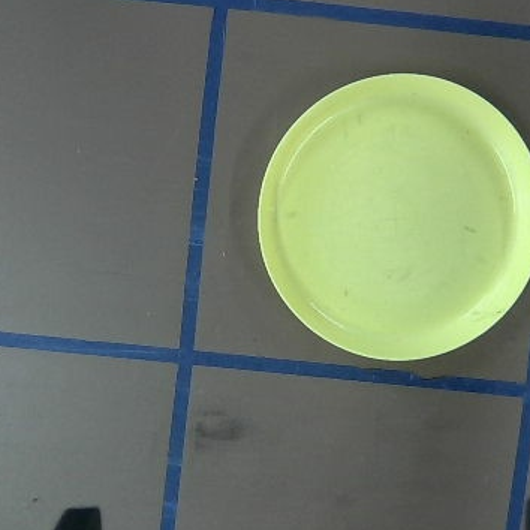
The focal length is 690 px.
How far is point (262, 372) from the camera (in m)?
0.472
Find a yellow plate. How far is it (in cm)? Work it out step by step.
Pixel: (400, 219)
Endpoints: (299, 317), (502, 115)
Apparent size = √((502 - 299)² + (317 - 115)²) = 286 px
Physical size ≈ 18.5 cm
Depth = focal length · physical size / apparent size = 690 · 18.5 / 286 = 44.6 cm
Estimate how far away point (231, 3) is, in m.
0.453
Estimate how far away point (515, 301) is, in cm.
47.0
